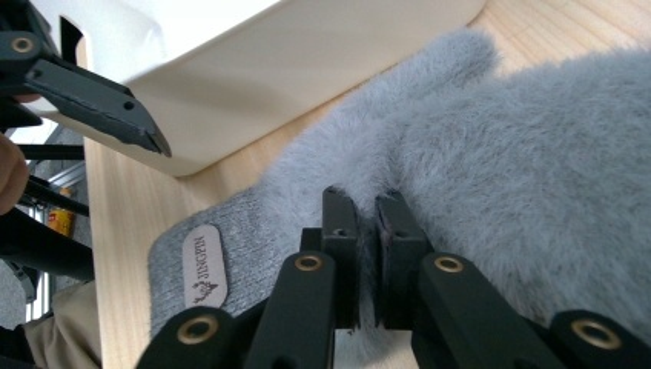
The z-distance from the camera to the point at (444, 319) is 0.056 m.
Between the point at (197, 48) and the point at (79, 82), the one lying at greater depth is the point at (197, 48).
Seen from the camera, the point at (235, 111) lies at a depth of 0.192 m.
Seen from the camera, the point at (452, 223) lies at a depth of 0.089 m.
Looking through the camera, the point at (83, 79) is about 0.102 m away.
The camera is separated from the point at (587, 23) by 0.202 m.
